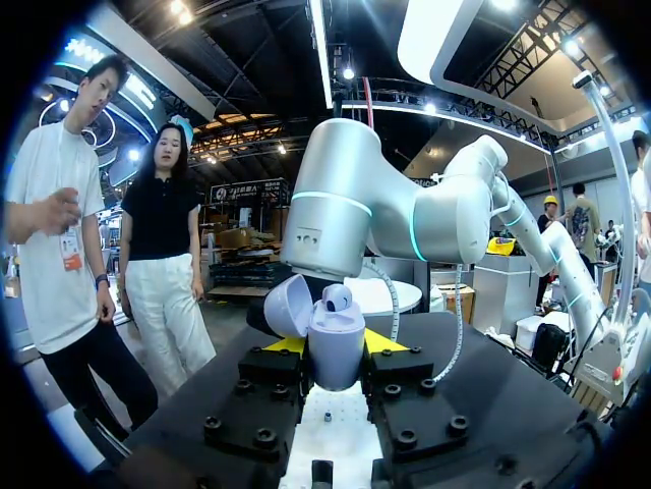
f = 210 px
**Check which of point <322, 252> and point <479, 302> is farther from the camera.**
point <479, 302>

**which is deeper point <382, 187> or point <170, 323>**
point <170, 323>

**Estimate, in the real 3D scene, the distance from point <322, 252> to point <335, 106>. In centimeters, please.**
332.7 centimetres

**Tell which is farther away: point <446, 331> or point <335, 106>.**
point <335, 106>

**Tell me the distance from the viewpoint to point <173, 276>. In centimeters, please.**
63.9 centimetres

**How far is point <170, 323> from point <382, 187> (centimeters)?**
88.4 centimetres

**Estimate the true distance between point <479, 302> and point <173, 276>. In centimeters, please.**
249.8 centimetres

